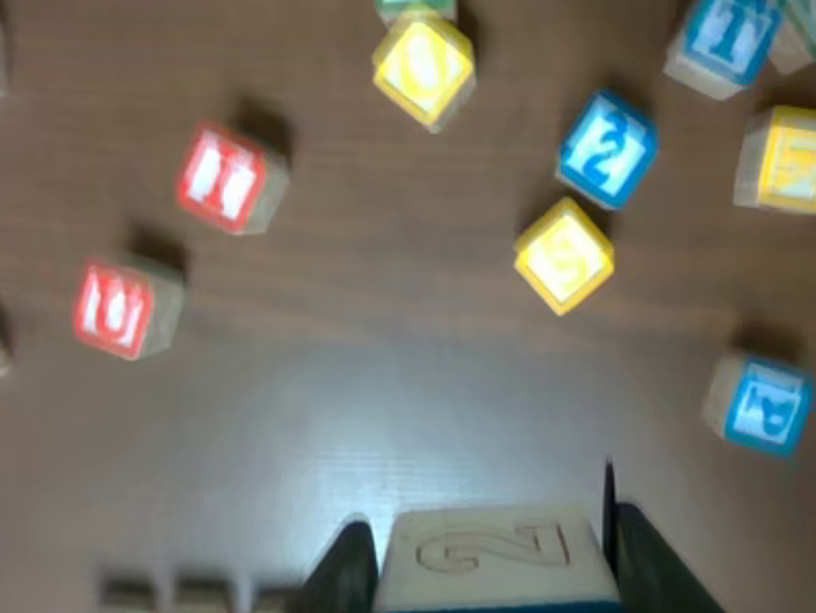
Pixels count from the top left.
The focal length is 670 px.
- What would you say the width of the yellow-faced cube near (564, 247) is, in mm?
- 34 mm
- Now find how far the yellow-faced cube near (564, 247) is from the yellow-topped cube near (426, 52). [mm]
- 93 mm
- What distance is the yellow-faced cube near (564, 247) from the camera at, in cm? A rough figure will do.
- 27 cm
